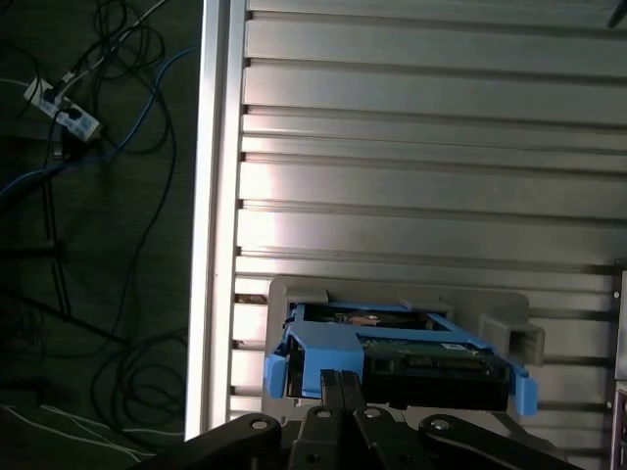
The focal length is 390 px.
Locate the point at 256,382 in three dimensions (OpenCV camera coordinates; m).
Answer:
(-0.049, 0.122, 0.331)

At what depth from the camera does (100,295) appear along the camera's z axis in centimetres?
115.6

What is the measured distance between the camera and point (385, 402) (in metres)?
0.175

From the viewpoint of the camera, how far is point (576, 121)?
32.6 centimetres

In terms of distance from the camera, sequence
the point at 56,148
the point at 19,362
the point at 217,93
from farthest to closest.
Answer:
1. the point at 19,362
2. the point at 56,148
3. the point at 217,93

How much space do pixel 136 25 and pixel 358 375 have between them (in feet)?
4.270

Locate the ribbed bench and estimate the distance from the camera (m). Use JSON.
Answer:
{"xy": [411, 147], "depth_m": 0.326}

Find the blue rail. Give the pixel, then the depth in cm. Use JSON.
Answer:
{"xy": [318, 352], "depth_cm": 17.0}

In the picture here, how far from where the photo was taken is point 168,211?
1148 mm

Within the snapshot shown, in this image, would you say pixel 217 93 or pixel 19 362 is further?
pixel 19 362

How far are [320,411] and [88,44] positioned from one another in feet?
4.492

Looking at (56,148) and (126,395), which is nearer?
(56,148)

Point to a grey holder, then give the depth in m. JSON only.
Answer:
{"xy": [513, 332], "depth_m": 0.289}

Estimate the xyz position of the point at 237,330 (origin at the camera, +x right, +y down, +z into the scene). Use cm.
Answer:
(-6.5, 7.7, 33.0)

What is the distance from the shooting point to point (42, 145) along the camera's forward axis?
1.099 meters

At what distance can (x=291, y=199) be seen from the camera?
1.072 ft

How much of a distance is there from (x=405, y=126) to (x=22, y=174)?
3.976 feet

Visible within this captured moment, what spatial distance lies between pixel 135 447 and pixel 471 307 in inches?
49.00

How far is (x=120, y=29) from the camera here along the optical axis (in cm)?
113.0

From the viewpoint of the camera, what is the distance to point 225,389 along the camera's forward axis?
1.081 ft
